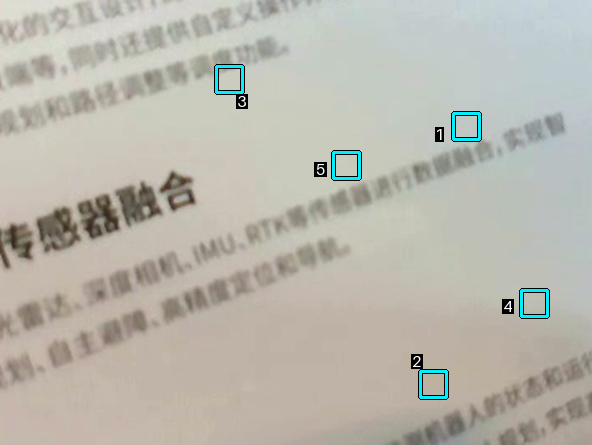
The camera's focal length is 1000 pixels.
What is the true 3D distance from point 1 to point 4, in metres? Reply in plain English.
~0.024 m

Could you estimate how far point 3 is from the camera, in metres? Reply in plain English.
Point 3 sits about 0.119 m away.

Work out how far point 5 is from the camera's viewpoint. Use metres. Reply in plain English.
Looks like 0.122 m.

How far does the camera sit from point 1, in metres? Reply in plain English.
0.126 m or so.

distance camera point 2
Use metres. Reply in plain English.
0.121 m or so.

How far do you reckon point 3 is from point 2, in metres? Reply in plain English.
Looks like 0.044 m.

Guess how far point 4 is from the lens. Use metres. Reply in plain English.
Approximately 0.126 m.

